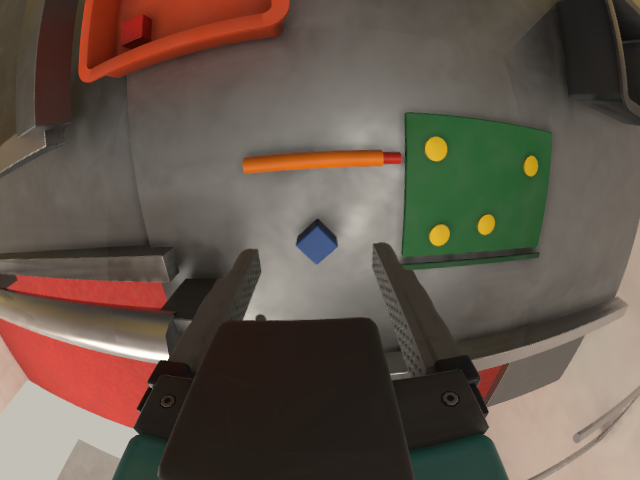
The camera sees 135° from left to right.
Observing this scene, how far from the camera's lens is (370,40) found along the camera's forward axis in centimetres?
20.7

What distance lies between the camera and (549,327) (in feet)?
1.034

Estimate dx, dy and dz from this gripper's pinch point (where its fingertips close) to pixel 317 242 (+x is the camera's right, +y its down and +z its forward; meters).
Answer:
(0.000, -0.009, 0.088)

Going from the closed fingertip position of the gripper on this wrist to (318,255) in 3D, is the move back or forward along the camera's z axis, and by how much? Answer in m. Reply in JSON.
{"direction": "forward", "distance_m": 0.093}

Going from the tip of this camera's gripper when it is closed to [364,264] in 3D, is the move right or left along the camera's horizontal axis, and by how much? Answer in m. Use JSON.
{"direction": "right", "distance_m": 0.051}

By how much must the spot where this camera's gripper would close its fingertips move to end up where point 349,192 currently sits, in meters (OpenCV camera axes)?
(0.032, -0.058, 0.095)

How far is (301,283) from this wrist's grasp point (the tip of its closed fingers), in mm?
139

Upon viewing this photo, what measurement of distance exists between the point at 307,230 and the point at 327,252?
0.095ft

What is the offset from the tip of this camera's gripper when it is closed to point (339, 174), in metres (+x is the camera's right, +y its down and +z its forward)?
(0.022, -0.075, 0.088)

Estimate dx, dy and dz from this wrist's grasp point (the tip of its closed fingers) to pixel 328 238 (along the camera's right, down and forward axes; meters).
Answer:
(0.011, -0.013, 0.086)

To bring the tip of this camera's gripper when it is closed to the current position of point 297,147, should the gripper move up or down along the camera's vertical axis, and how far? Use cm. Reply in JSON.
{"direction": "up", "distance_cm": 9.9}

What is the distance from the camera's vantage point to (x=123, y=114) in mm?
234

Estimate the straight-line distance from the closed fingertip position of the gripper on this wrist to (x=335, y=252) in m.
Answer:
0.120

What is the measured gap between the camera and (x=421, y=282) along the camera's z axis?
0.302m

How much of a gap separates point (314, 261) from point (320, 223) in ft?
0.123

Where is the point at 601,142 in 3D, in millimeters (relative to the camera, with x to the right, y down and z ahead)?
(418, -145, 225)

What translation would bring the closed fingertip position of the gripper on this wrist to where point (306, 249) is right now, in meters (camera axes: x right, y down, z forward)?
(-0.010, -0.002, 0.090)

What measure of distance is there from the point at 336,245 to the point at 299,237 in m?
0.038

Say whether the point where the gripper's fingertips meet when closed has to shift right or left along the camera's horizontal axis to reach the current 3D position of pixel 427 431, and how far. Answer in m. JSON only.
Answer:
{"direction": "right", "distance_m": 0.025}

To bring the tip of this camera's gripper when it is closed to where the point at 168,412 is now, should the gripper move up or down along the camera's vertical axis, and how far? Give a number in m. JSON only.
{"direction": "down", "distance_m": 0.029}
